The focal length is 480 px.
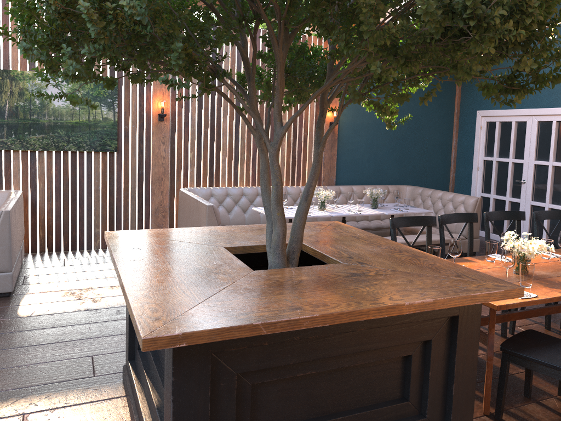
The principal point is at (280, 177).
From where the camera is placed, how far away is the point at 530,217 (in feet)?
25.2

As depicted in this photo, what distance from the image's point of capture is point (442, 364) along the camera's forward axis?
7.80ft

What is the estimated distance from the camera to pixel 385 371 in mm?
2341

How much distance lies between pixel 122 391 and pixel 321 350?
1690mm

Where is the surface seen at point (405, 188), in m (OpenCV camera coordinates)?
(2.17, 0.19, 8.39)

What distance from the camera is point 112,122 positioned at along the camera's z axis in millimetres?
6518

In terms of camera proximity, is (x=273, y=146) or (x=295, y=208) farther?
(x=295, y=208)

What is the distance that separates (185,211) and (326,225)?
10.0ft

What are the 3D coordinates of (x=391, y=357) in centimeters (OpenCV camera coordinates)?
(53, 85, 229)

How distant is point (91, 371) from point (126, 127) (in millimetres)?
3964

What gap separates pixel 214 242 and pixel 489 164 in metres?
6.79

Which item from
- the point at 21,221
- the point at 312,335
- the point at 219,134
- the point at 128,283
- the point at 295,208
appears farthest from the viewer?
the point at 219,134

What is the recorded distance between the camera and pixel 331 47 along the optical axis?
2847 millimetres

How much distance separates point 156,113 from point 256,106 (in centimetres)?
434

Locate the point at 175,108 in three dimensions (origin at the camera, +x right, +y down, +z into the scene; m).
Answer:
(-1.50, -0.99, 6.90)

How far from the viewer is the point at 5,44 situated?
5.99 m

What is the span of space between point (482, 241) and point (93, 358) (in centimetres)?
662

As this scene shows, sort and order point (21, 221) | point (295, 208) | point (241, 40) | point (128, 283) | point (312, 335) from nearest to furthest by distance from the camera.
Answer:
point (312, 335), point (128, 283), point (241, 40), point (21, 221), point (295, 208)

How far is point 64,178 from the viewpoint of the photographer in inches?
252

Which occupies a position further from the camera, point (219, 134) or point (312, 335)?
point (219, 134)

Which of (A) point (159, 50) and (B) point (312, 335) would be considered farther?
(A) point (159, 50)

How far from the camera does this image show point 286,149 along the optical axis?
7663 millimetres

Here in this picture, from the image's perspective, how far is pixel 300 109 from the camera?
2486 millimetres
